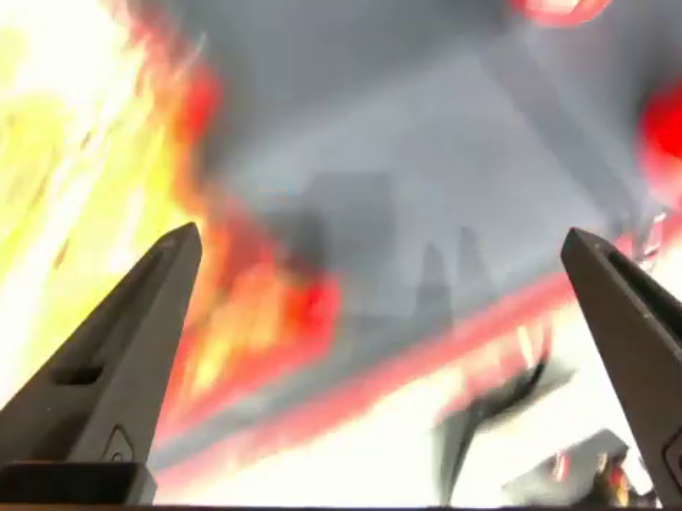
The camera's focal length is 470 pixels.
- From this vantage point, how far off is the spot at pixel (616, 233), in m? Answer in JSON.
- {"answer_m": 0.229}
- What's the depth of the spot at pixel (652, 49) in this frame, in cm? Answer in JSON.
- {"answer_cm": 25.9}
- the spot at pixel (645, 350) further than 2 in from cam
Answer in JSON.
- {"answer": true}
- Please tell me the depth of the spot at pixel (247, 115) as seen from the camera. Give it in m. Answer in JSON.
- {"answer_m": 0.262}
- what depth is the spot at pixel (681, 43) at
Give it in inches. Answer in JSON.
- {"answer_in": 10.2}
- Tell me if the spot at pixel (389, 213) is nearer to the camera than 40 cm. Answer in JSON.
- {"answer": true}
